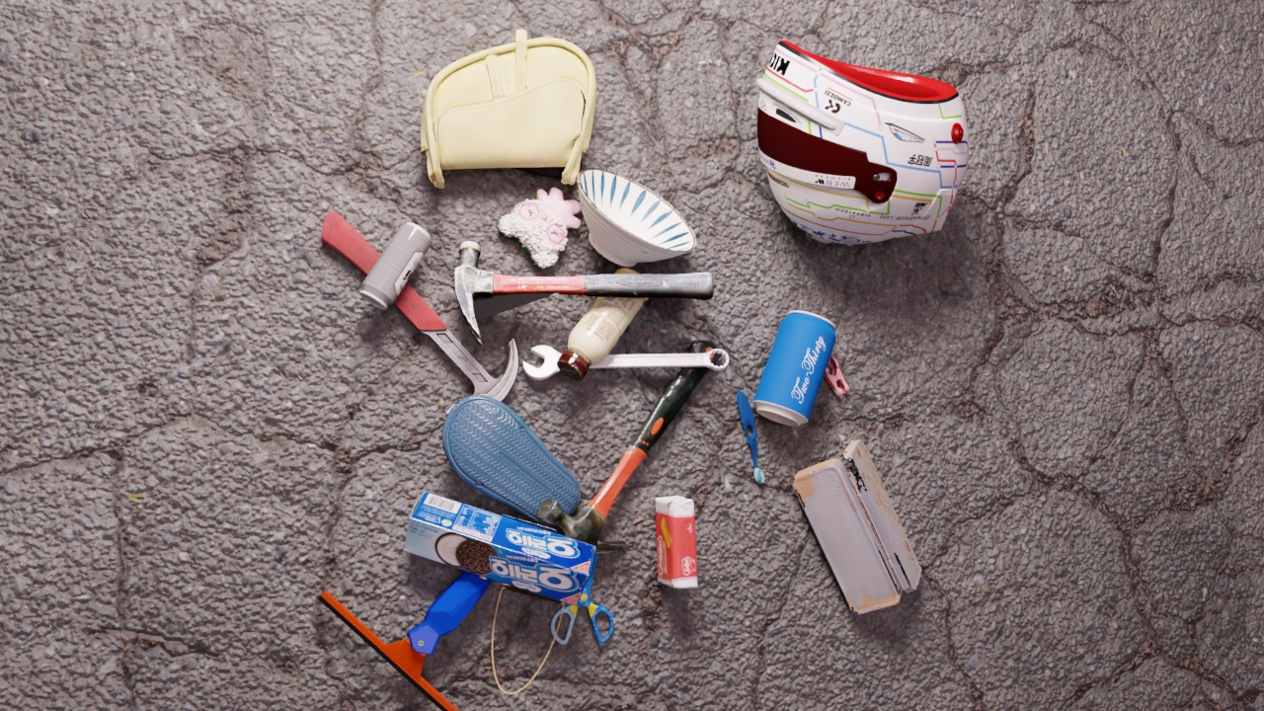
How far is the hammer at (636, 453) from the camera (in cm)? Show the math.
Opposite edges: (711, 343), (546, 521)
Physical size across the line of sight ≈ 32.0 cm
Apparent size = sqrt((711 - 546)^2 + (521 - 343)^2) = 243 px
Focal length ≈ 910 px
Distance = focal length * physical size / apparent size = 910 * 32.0 / 243 = 119.8 cm
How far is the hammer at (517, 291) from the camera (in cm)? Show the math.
Opposite edges: (458, 265), (710, 298)
Physical size across the line of sight ≈ 32.1 cm
Apparent size = sqrt((710 - 458)^2 + (298 - 265)^2) = 254 px
Distance = focal length * physical size / apparent size = 910 * 32.1 / 254 = 115.0 cm
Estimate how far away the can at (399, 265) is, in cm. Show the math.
Opposite edges: (421, 226), (371, 301)
Physical size across the line of sight ≈ 11.1 cm
Apparent size = sqrt((421 - 371)^2 + (301 - 226)^2) = 90 px
Distance = focal length * physical size / apparent size = 910 * 11.1 / 90 = 112.2 cm
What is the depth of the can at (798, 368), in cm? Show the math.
Opposite edges: (813, 314), (776, 422)
Physical size across the line of sight ≈ 15.7 cm
Apparent size = sqrt((813 - 776)^2 + (422 - 314)^2) = 114 px
Distance = focal length * physical size / apparent size = 910 * 15.7 / 114 = 125.3 cm
